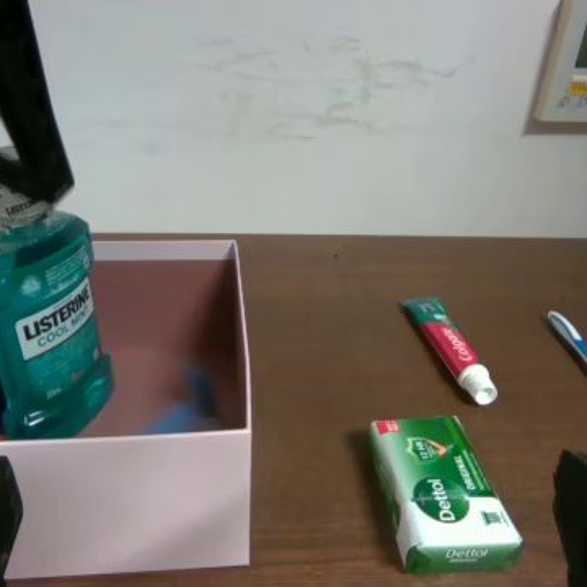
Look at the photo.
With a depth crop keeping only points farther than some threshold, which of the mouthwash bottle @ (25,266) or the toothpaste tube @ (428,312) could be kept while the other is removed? The toothpaste tube
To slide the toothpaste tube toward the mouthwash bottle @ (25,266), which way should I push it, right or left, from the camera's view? Left
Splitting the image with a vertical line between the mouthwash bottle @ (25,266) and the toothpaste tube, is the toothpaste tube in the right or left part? Right
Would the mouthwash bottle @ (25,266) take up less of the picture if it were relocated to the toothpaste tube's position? Yes
